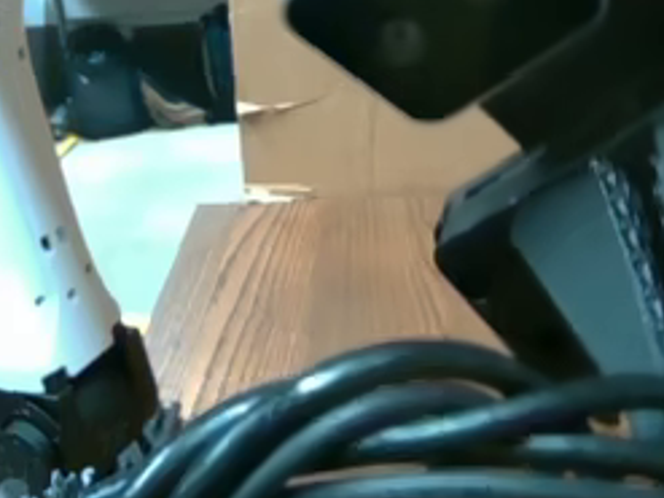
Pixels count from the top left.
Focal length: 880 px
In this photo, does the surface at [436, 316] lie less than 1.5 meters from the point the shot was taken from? Yep
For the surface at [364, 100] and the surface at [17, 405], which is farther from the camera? surface at [364, 100]
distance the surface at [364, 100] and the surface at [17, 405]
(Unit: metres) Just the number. 0.66
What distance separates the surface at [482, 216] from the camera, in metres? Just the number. 0.17
